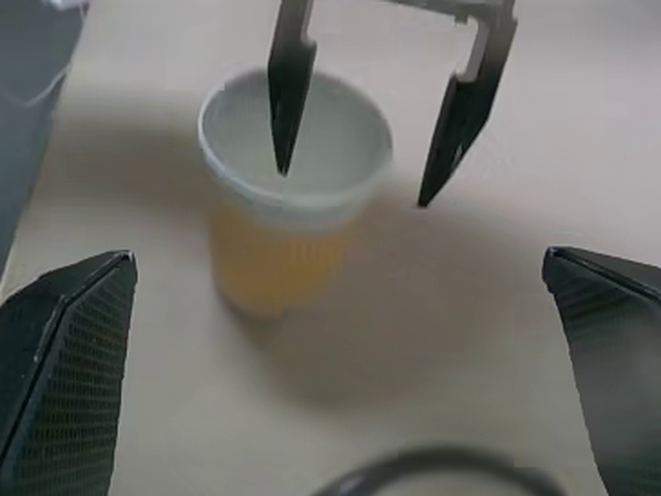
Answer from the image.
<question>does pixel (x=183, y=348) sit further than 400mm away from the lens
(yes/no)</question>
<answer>No</answer>
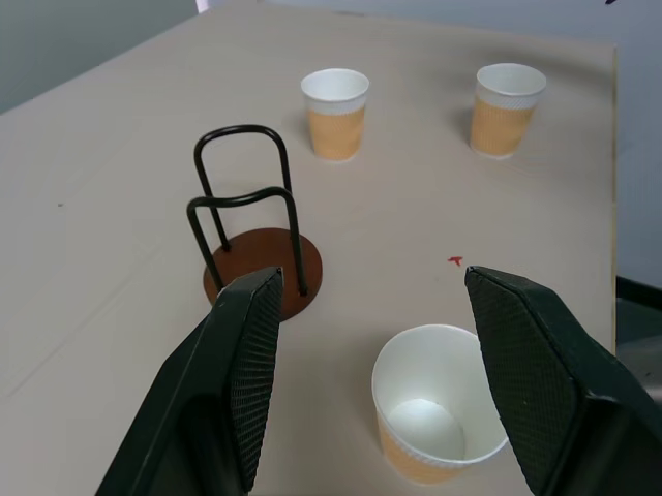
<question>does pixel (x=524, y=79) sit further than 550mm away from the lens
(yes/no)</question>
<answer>No</answer>
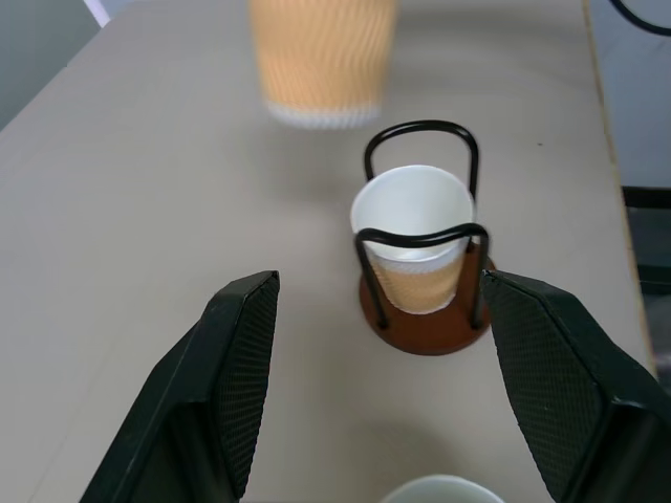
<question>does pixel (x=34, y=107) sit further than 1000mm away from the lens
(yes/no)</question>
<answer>No</answer>
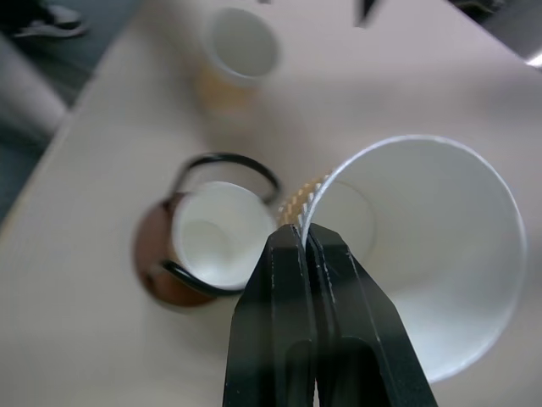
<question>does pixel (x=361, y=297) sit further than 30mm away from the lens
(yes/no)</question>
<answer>Yes</answer>
